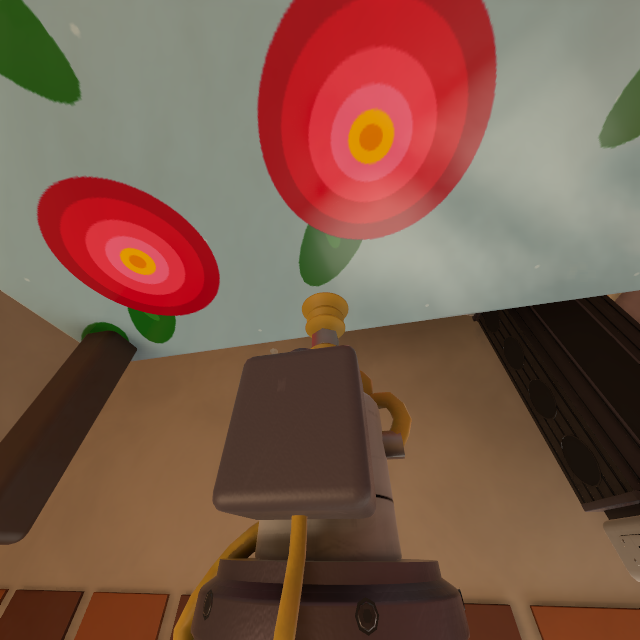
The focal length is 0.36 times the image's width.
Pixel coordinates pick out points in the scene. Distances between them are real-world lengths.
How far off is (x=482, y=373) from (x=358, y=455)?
1308mm

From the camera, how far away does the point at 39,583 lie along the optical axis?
0.96 m

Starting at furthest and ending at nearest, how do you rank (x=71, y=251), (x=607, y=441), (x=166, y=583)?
(x=166, y=583) → (x=607, y=441) → (x=71, y=251)

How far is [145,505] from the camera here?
3.498 feet

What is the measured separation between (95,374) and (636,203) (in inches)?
25.29

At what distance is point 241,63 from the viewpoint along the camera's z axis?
17.2 cm

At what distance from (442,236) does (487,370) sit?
3.624ft

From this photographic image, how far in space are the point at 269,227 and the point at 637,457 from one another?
0.87 m

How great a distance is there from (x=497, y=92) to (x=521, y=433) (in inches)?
45.12

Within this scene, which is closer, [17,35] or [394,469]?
[17,35]

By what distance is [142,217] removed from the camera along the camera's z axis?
252 millimetres

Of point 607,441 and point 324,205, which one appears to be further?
point 607,441

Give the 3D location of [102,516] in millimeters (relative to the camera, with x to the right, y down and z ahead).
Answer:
(-922, 833, 1075)

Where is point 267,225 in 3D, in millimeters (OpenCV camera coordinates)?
(-53, -96, 258)

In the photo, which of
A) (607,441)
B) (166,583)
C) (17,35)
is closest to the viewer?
(17,35)

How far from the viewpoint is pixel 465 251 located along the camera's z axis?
0.28m

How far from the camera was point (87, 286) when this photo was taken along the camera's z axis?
0.32 m

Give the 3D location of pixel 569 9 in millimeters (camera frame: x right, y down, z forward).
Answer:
(153, -190, 155)

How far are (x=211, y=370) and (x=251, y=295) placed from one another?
1316 mm

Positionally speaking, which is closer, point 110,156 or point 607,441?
point 110,156

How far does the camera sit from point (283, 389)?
0.06m

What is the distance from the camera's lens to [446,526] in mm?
822

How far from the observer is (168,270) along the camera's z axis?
0.981 feet
